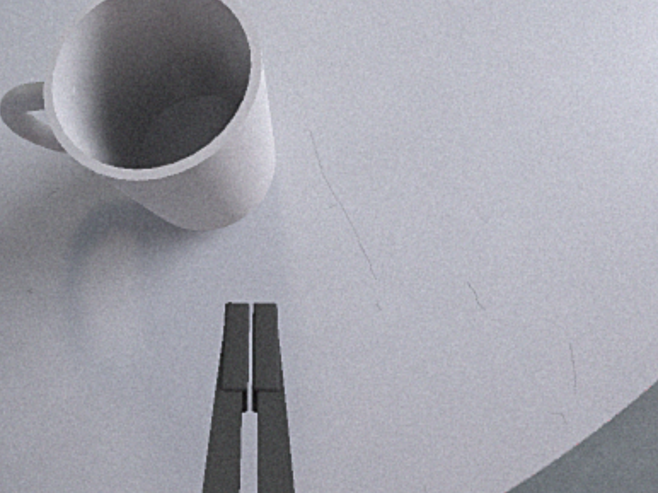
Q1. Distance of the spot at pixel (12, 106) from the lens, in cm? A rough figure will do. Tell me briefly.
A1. Looks like 15 centimeters.

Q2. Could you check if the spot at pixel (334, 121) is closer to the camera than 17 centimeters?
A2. Nope.

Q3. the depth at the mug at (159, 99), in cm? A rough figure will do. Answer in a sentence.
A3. That's 22 centimeters.

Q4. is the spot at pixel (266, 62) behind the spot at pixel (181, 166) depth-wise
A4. Yep.

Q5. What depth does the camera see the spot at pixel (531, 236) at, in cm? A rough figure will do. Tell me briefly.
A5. Depth: 24 centimeters.

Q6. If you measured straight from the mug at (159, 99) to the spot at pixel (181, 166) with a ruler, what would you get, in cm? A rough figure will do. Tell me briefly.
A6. ~10 centimeters

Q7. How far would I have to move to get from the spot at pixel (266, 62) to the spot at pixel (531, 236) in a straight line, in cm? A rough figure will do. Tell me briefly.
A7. roughly 15 centimeters

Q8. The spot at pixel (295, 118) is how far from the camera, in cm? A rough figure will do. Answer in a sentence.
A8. That's 24 centimeters.

